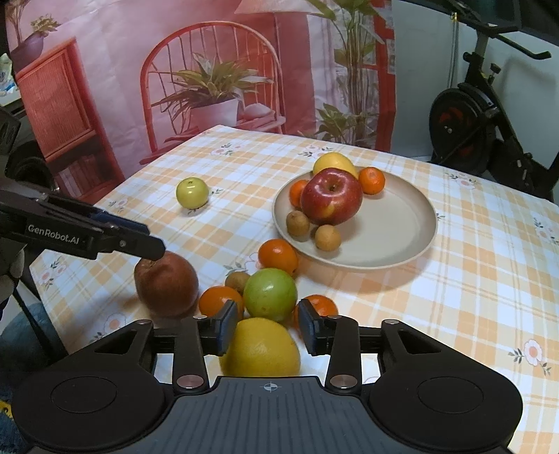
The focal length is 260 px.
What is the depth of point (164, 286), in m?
0.209
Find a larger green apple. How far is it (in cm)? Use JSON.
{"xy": [270, 290], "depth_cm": 20.2}
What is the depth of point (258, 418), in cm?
4.6
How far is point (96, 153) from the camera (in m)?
0.591
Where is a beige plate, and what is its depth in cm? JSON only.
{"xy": [393, 229], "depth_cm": 28.2}
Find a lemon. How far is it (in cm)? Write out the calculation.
Location: (334, 160)
Edge pixels: (314, 162), (354, 166)
Span in the image = sqrt((354 - 314)^2 + (166 - 162)^2) = 40 px
Physical span ≈ 5.1 cm
Distance = focal length * physical span / span in the image = 260 * 5.1 / 40 = 33.1 cm
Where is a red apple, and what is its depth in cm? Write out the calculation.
Location: (332, 197)
Edge pixels: (308, 218), (354, 177)
Span in the image = sqrt((354 - 308)^2 + (218 - 177)^2) = 62 px
Physical span ≈ 6.6 cm
Distance = focal length * physical span / span in the image = 260 * 6.6 / 62 = 27.7 cm
